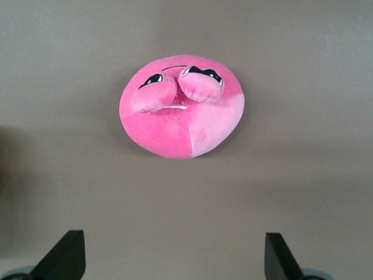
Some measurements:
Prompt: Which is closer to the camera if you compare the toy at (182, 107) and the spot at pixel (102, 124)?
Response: The toy at (182, 107).

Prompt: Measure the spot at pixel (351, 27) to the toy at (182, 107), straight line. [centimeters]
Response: Approx. 34.6 centimeters.

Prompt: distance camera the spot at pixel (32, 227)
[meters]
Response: Approx. 0.589 meters.

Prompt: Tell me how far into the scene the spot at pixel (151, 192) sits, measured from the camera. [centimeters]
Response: Approx. 57.1 centimeters.

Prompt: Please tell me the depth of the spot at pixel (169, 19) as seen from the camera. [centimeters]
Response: Approx. 51.3 centimeters.

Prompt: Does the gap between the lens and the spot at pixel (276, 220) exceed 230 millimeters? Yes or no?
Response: Yes.

